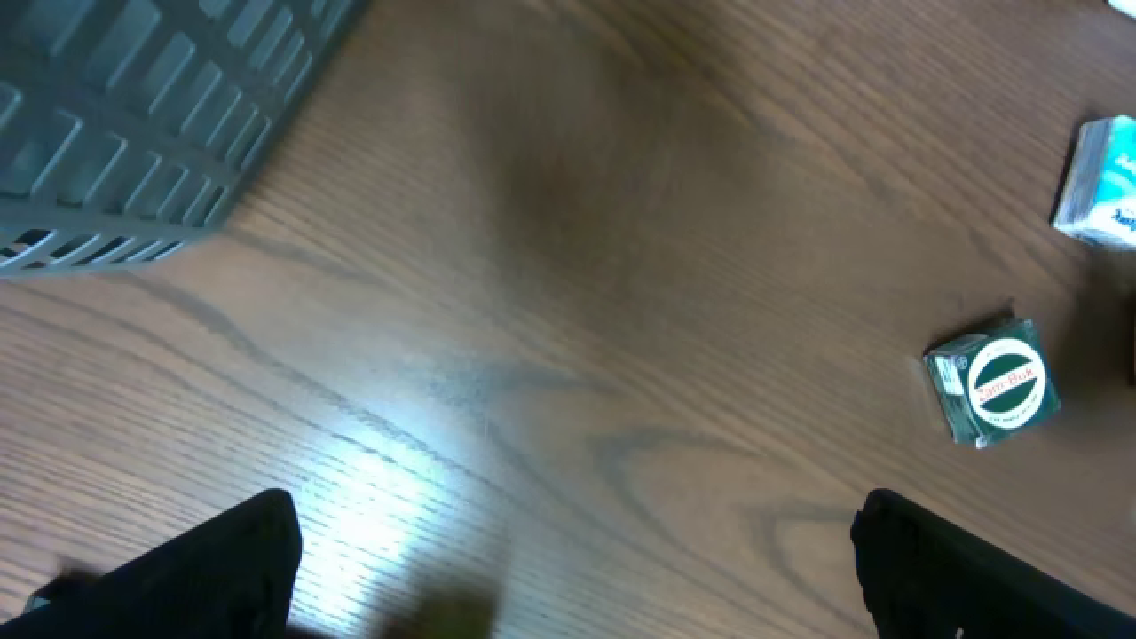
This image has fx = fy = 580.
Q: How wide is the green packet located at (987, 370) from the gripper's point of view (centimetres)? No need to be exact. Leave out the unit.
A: 7
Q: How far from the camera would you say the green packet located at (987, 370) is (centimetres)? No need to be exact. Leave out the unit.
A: 35
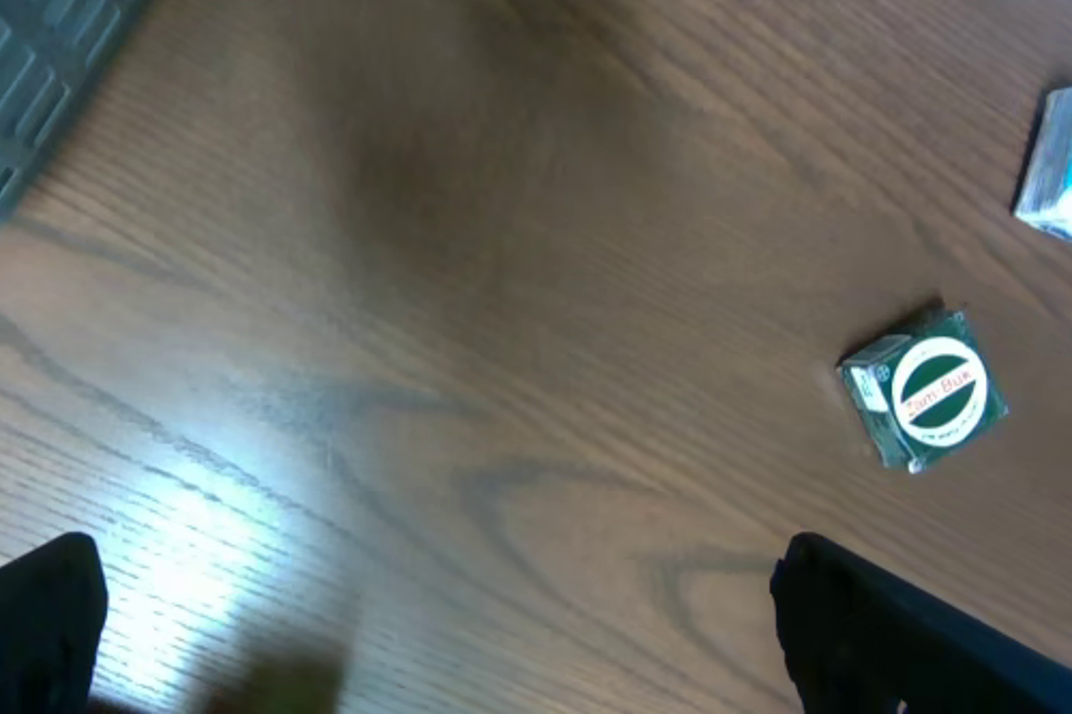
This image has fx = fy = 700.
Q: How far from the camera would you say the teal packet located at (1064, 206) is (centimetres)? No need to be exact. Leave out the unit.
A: 36
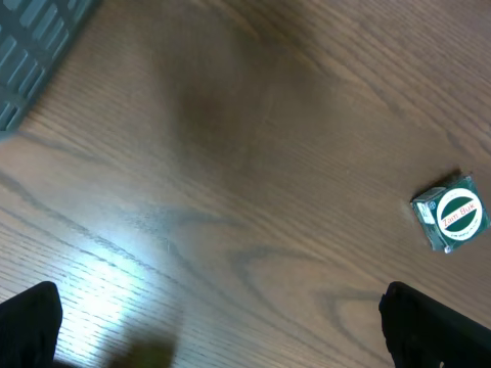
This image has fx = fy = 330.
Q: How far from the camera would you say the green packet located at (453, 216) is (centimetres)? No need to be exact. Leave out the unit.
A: 35
